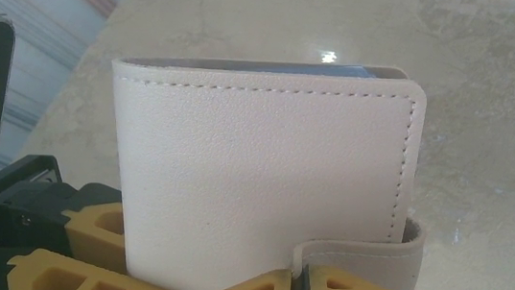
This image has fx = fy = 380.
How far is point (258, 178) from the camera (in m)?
0.091
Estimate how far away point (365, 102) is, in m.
0.083
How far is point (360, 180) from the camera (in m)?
0.089
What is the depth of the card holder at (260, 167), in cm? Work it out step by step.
True size ≈ 7.3 cm
Edge pixels: (121, 177), (412, 179)
Apparent size = √((412 − 121)² + (179 − 177)²) = 291 px
Depth = focal length × true size ÷ apparent size = 380 × 7.3 ÷ 291 = 9.5 cm
